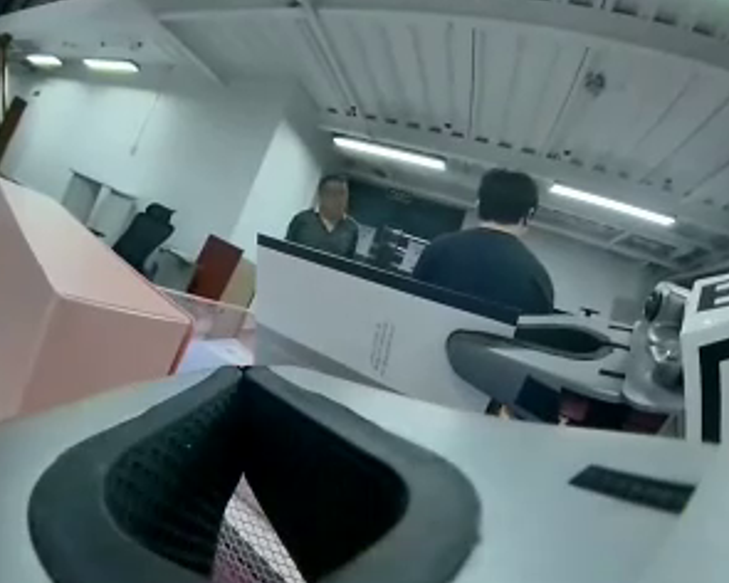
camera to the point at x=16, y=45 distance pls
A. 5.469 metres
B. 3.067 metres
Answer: B
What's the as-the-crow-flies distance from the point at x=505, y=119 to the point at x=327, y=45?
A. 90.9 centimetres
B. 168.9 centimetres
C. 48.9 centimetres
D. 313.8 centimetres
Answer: B
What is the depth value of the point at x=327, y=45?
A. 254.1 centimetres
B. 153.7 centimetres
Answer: A
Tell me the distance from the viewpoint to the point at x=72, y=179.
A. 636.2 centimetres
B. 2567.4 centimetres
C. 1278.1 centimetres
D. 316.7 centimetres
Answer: D
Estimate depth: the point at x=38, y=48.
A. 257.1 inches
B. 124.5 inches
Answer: B
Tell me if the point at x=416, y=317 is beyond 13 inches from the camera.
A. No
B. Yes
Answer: A
